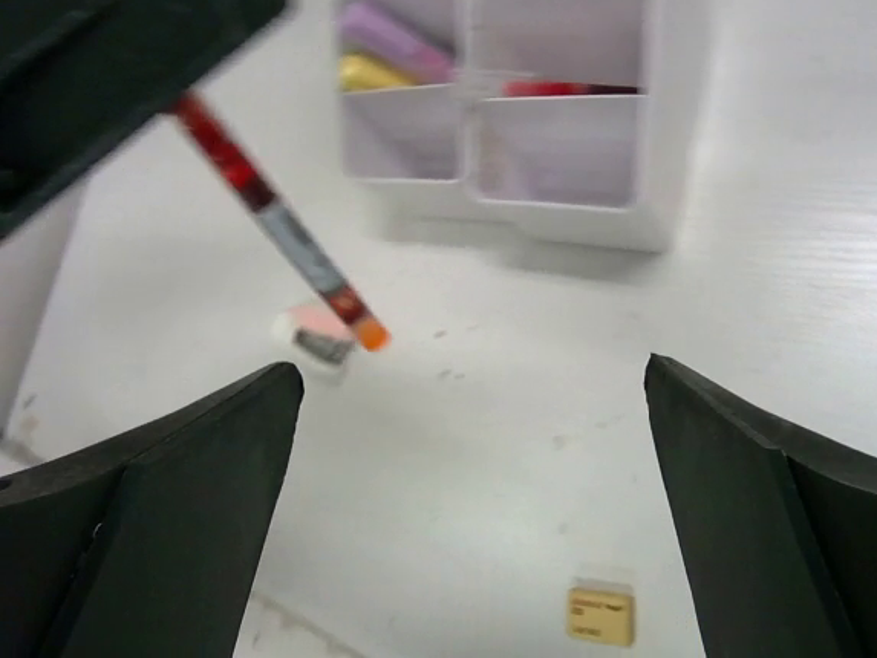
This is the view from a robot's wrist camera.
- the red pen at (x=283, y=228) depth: 0.169 m
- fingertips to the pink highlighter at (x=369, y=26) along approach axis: 0.255 m
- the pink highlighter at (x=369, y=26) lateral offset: left 0.063 m
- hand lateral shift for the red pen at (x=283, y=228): left 0.053 m
